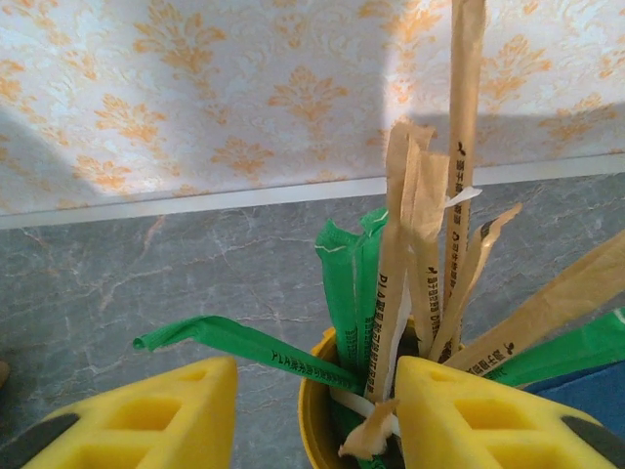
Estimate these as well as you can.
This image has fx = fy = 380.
Depth reading at the spot at pixel (242, 409)? Give it in inches. -> 11.8
How far is the spot at pixel (416, 446) away from the spot at pixel (130, 253)? Give it in inches. -> 14.1
distance camera the spot at pixel (416, 446)
Give it in inches. -> 3.0
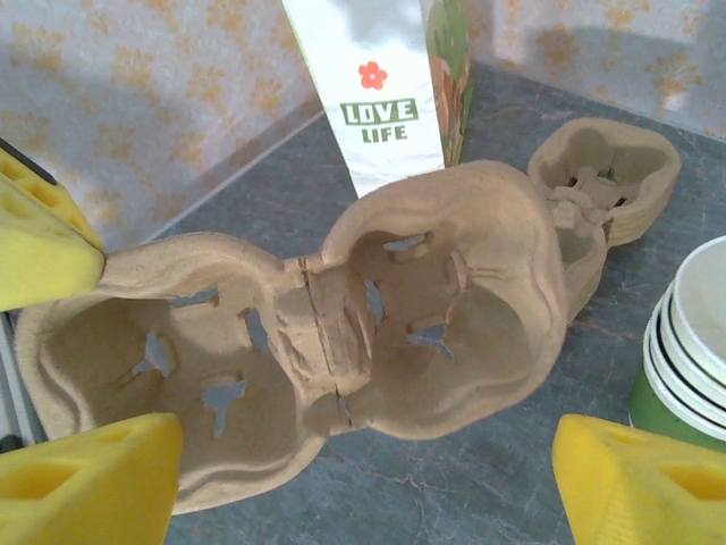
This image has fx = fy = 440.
Depth reading at the spot at pixel (546, 491)? Give it in inches. -> 12.3
How far is the spot at pixel (318, 329) away from the spot at pixel (317, 351)? Give it in inches. -> 0.3
distance camera the spot at pixel (230, 40)
Give it in inches. -> 23.6
